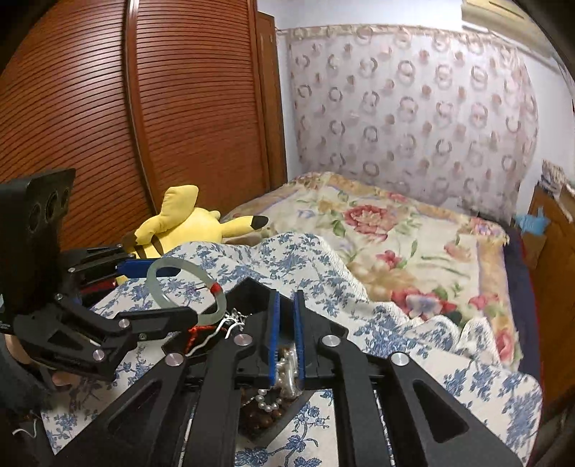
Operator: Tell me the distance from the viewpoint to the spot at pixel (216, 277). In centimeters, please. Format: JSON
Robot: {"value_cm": 33.9}
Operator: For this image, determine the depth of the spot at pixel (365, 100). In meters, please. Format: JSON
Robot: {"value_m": 1.525}
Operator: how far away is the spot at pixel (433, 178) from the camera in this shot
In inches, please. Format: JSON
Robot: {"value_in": 60.2}
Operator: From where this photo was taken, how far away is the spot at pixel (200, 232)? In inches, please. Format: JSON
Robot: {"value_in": 25.6}
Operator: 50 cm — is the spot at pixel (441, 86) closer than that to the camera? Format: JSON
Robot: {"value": false}
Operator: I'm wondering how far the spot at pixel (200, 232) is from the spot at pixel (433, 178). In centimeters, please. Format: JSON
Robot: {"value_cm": 183.0}
